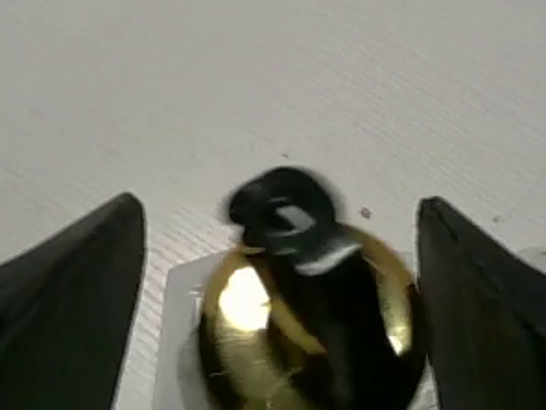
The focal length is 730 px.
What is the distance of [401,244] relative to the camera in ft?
1.29

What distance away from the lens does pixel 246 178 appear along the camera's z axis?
40.6 cm

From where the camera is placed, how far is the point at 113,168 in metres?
0.41

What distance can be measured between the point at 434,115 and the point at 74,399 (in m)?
0.34

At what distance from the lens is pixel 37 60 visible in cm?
43.3

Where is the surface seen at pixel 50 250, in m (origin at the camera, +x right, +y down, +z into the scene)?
(-0.034, 0.007, 0.113)

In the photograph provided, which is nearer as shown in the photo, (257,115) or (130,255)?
(130,255)

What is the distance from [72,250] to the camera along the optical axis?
0.11 meters

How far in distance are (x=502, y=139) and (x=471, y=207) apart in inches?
1.91

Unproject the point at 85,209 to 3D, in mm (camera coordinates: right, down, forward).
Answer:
(-101, 2, 400)

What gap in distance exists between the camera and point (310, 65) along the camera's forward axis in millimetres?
431

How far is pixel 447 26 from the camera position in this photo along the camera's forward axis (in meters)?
0.44

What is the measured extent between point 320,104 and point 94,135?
13.1cm

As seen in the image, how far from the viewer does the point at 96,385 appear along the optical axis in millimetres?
126

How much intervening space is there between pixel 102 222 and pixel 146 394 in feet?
0.84

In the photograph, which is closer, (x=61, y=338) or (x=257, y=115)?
(x=61, y=338)

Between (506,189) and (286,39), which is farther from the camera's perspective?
(286,39)

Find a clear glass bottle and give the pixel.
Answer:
(305, 351)
